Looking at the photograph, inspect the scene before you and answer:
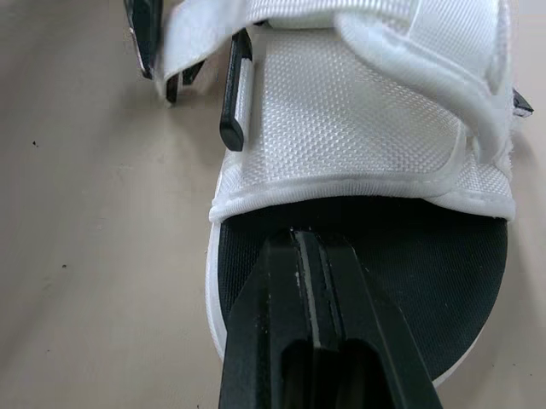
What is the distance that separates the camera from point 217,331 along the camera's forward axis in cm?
8.0

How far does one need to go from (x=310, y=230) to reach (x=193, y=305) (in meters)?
0.043

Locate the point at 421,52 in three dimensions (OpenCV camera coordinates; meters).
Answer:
(0.033, -0.034, 0.073)

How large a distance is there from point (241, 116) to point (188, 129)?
0.068 m

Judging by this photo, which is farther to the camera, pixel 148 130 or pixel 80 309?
pixel 148 130

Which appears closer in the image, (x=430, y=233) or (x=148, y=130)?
(x=430, y=233)

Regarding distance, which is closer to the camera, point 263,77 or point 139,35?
point 263,77

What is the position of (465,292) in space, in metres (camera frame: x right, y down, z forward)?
(0.054, 0.024, 0.093)

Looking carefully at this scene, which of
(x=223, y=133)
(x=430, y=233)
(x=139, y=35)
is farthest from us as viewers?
(x=139, y=35)

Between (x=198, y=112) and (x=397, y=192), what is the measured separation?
9.9 cm

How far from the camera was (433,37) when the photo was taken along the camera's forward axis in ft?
0.240

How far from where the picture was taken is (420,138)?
82 mm

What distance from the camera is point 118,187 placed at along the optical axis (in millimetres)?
121

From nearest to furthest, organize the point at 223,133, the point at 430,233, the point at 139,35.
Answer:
the point at 223,133, the point at 430,233, the point at 139,35

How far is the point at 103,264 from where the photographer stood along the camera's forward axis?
0.345ft

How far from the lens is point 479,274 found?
95 millimetres

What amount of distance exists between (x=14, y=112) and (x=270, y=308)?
0.462 ft

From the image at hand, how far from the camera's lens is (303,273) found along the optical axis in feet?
0.227

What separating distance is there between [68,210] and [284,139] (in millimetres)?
82

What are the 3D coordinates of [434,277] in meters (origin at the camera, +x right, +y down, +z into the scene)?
(0.045, 0.020, 0.093)

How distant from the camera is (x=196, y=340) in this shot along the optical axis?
3.78 inches

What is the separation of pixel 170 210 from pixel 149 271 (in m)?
0.023

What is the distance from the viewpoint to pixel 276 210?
9.5 centimetres
